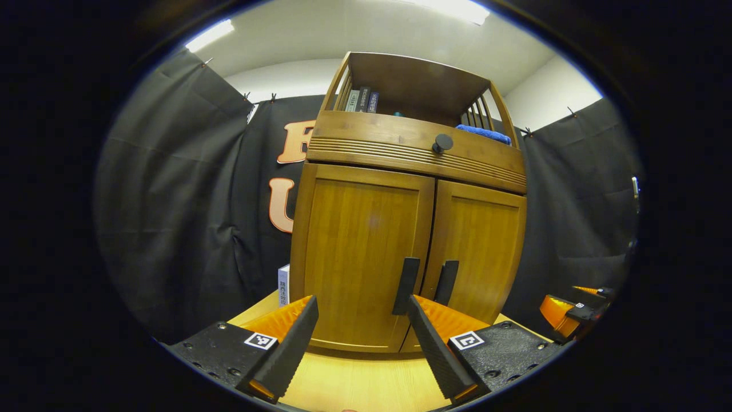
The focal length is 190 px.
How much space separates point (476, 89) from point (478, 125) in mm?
193

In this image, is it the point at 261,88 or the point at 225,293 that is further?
the point at 261,88

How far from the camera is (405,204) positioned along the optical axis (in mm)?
357

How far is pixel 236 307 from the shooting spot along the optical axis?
73.7 centimetres

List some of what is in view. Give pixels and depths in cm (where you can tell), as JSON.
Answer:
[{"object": "blue cloth", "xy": [485, 133], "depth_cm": 40.1}, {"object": "shoe cabinet", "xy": [409, 160], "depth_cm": 36.2}, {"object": "round black knob", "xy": [442, 142], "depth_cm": 33.0}, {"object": "light wooden tabletop", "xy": [366, 383]}]

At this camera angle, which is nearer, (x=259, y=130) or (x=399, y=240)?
(x=399, y=240)

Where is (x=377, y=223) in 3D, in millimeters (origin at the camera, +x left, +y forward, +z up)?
(-24, 355, -33)

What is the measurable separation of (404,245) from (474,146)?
32.2 cm

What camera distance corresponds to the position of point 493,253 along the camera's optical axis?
13.44 inches

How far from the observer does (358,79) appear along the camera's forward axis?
606 millimetres

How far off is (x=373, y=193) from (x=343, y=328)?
0.36 m

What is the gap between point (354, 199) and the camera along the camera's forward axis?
356 mm

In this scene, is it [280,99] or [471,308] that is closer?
[471,308]

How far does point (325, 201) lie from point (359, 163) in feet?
0.36

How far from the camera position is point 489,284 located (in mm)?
337

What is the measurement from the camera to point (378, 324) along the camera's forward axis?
1.135 feet

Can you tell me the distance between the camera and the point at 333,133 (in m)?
0.37

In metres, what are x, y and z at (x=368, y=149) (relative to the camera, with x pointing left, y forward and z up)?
(-0.006, 0.364, 0.140)
